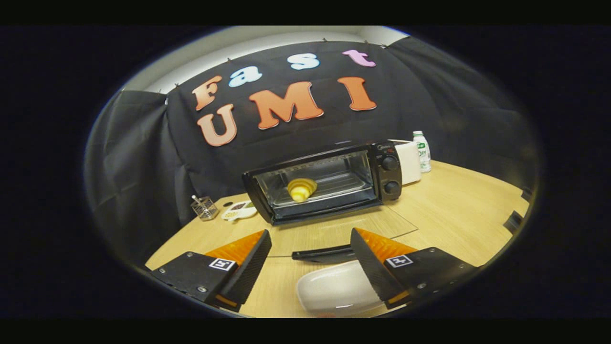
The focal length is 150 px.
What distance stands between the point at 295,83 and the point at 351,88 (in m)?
0.344

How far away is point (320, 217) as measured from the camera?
1.208ft

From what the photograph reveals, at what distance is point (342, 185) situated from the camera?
423 millimetres

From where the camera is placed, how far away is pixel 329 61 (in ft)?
2.385

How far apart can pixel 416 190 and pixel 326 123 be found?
2.133 ft

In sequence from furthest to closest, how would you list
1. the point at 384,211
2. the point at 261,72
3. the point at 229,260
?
the point at 261,72 > the point at 384,211 > the point at 229,260

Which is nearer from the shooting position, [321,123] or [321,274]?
[321,274]

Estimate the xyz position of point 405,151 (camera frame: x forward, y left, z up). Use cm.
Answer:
(41.2, -30.1, 8.3)

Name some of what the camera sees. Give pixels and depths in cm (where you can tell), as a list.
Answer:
- food [301,189]
- door [334,232]: 33.0 cm
- toaster oven [324,183]

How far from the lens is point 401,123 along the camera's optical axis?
830 millimetres

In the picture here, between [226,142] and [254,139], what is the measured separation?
207mm

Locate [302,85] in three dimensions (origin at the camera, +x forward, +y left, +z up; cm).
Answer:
(77.6, 4.3, 61.7)

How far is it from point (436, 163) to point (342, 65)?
34.32 inches

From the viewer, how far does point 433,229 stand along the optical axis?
0.674 ft

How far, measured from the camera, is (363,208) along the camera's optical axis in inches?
13.81

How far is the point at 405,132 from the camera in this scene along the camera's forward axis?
2.746 feet

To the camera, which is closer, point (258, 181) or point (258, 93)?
point (258, 181)

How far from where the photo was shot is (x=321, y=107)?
0.820m
